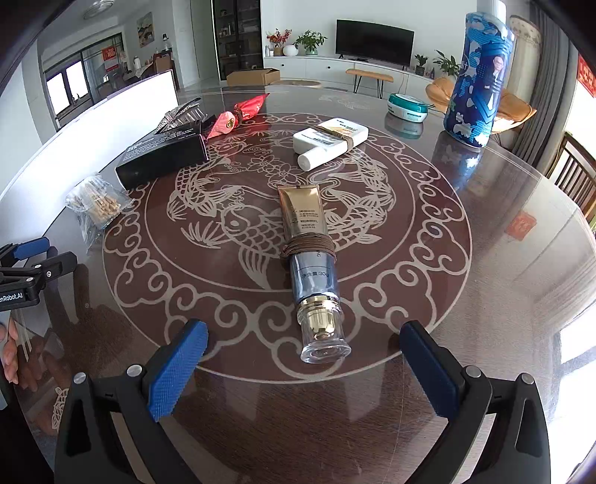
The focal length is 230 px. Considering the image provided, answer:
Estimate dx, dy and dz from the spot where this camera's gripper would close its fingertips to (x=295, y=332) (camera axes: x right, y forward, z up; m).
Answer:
(-0.004, -0.014, -0.003)

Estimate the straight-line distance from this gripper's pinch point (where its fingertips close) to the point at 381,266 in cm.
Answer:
5.9

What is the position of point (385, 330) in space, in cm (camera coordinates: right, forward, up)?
(4.5, 11.5, -4.0)

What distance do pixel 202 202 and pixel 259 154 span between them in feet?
0.28

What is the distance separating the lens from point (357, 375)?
0.331 feet

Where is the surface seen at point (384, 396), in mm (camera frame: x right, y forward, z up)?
(41, 93, -70)

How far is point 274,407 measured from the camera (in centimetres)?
9.2

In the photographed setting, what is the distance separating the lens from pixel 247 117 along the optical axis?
0.27m

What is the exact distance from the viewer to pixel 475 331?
10.9 cm

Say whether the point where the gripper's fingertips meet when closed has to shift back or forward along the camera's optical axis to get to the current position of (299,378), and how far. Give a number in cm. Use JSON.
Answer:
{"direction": "back", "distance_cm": 2.9}

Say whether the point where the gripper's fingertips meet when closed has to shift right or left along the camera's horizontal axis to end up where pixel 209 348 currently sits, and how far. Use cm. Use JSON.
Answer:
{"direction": "left", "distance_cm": 5.0}

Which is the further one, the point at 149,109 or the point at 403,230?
the point at 149,109

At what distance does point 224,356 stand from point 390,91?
9.097 feet

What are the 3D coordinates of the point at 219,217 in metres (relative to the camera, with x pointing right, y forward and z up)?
(-0.063, 0.164, 0.029)

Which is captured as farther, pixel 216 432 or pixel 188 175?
pixel 188 175

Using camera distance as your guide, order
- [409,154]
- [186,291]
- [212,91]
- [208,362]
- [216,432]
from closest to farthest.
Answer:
[216,432]
[208,362]
[186,291]
[409,154]
[212,91]

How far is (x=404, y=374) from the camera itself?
9.9cm

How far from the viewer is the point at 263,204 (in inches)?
6.75

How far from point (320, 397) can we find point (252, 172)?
0.19m

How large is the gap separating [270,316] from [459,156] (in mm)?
315

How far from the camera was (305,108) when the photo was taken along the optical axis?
1.027ft

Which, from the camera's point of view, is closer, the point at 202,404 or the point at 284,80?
the point at 202,404

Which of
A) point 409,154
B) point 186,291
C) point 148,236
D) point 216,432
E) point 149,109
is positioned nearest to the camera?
point 216,432

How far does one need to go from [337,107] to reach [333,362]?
373 mm

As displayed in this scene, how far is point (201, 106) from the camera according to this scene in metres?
0.36

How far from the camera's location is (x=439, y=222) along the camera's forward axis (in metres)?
0.16
